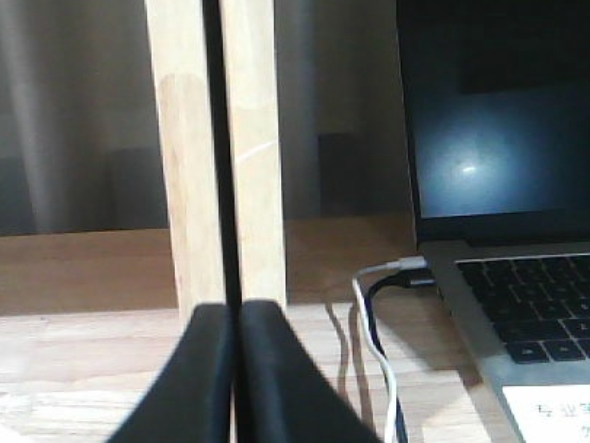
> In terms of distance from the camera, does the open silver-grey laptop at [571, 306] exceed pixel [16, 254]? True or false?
False
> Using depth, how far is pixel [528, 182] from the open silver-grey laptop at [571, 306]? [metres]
About 0.111 metres
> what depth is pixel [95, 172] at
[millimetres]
About 642 millimetres
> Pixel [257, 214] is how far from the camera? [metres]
About 0.187 metres
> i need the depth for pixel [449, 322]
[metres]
About 0.453 metres
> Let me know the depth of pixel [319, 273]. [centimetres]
About 51.5 centimetres
